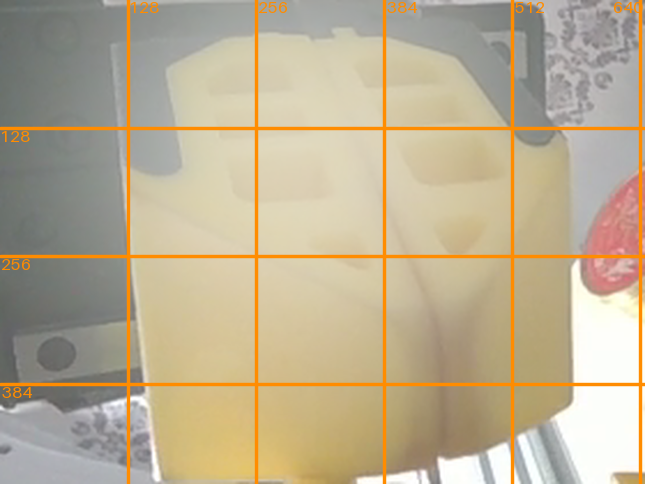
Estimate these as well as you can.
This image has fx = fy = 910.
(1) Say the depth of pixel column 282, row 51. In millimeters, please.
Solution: About 126 mm.
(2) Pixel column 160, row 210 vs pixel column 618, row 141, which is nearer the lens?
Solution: Pixel column 160, row 210.
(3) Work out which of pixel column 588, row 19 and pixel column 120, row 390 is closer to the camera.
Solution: Pixel column 120, row 390.
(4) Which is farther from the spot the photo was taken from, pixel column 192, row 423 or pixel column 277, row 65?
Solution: Pixel column 277, row 65.
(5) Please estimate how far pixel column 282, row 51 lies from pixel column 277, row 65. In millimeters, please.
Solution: About 5 mm.
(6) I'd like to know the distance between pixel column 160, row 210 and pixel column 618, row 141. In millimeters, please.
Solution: About 660 mm.
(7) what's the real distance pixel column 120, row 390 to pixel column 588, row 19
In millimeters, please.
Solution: About 577 mm.
